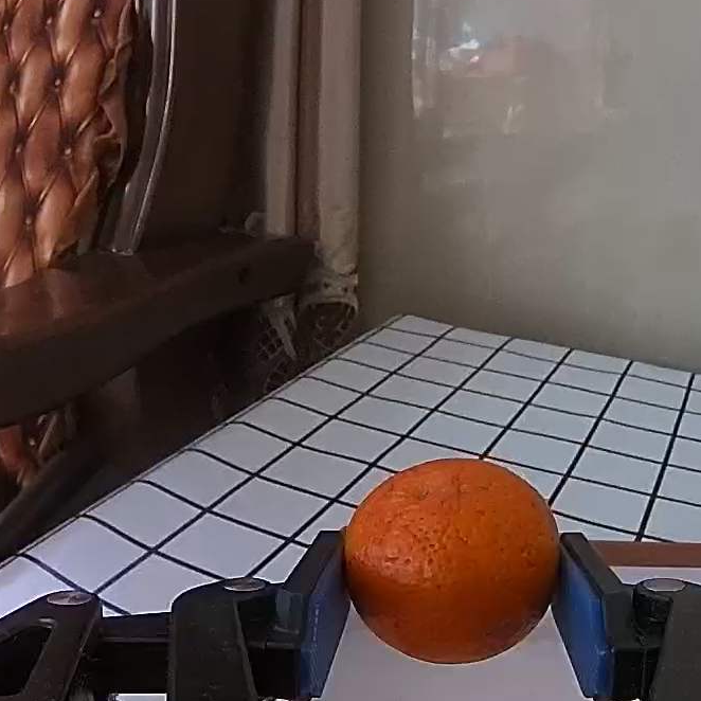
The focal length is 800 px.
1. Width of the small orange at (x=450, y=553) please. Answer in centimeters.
3.6 centimeters
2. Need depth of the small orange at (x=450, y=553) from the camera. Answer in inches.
4.9 inches
